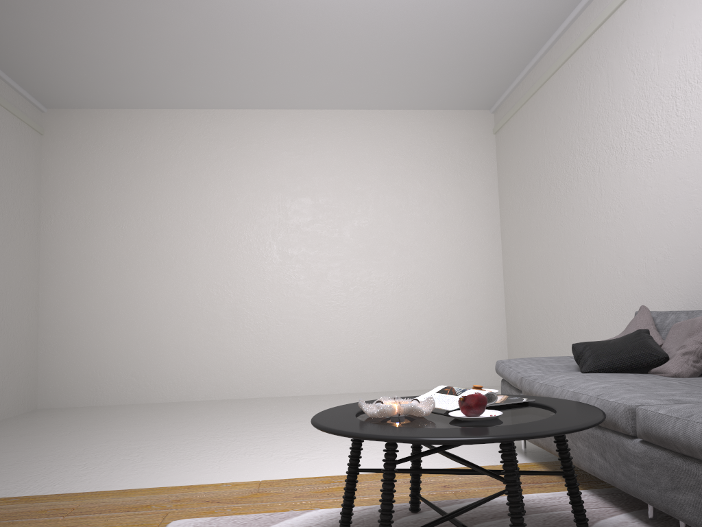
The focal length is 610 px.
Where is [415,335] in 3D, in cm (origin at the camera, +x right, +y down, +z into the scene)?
(45, 80, 683)

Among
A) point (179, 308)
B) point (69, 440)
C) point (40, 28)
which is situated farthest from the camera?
point (179, 308)

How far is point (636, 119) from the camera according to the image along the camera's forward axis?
413 centimetres

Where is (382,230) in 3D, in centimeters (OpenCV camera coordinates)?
(9, -38, 690)

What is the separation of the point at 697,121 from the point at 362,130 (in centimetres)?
410

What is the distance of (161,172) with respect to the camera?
264 inches

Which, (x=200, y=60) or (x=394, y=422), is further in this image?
(x=200, y=60)

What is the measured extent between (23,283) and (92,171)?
1393 millimetres

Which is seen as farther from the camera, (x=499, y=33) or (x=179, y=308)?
(x=179, y=308)

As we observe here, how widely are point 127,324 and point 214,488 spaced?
4.14 meters

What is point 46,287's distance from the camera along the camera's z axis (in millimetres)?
6443

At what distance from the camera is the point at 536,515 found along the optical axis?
7.36ft

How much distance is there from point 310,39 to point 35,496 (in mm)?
4007

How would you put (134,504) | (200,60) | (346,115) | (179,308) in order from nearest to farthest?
(134,504) → (200,60) → (179,308) → (346,115)

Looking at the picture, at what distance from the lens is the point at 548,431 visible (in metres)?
1.59

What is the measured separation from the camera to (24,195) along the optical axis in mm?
6143

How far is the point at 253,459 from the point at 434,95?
14.9ft

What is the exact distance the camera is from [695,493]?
1764 millimetres

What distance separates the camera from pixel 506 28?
17.0 feet

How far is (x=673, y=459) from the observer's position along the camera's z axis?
1.87 metres

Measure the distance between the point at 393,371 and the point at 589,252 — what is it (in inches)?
108

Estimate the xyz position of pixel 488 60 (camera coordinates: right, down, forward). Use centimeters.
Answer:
(108, -195, 581)

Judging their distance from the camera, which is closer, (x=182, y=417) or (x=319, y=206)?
(x=182, y=417)
